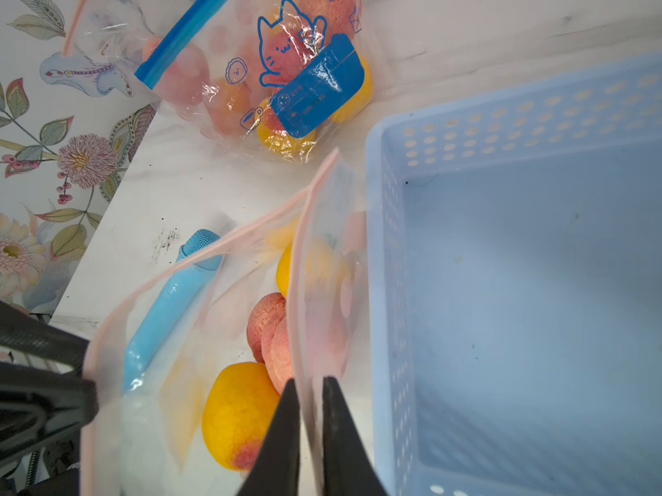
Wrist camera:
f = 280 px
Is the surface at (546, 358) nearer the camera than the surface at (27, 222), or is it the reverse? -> the surface at (546, 358)
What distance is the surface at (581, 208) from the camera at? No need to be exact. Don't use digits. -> twenty-three centimetres
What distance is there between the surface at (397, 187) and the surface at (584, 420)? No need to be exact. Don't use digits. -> twenty centimetres
